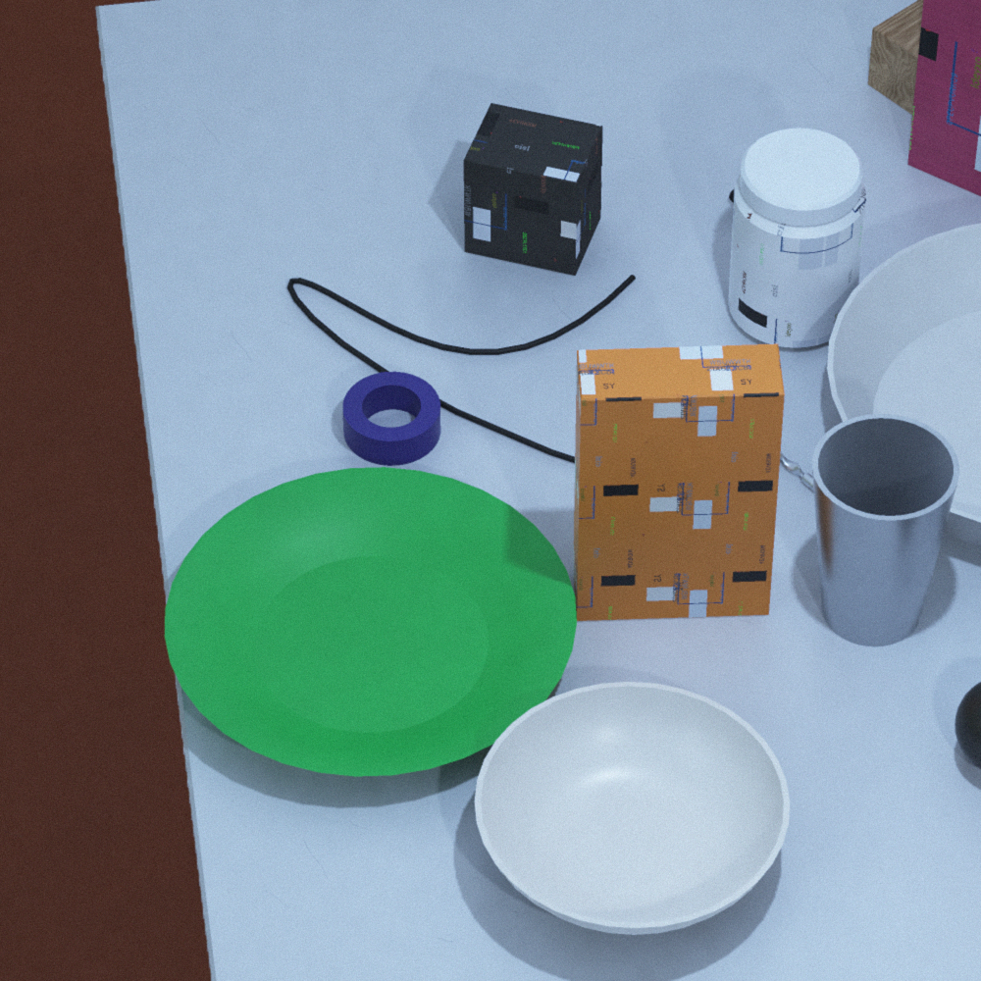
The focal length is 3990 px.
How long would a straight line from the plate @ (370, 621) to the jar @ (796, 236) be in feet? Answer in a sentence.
Measured point to point, the plate @ (370, 621) and the jar @ (796, 236) are 1.0 ft apart.
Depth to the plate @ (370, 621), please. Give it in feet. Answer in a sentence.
Along the camera's viewing axis, the plate @ (370, 621) is 6.8 ft out.
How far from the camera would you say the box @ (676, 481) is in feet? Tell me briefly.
The box @ (676, 481) appears at a camera distance of 6.6 ft.
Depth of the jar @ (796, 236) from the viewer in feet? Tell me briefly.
The camera is separated from the jar @ (796, 236) by 7.0 ft.
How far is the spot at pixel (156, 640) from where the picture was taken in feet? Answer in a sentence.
Measured from the camera, the spot at pixel (156, 640) is 9.8 ft away.
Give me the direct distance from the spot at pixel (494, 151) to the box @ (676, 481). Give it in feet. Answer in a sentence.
The vector from the spot at pixel (494, 151) to the box @ (676, 481) has a length of 1.0 ft.
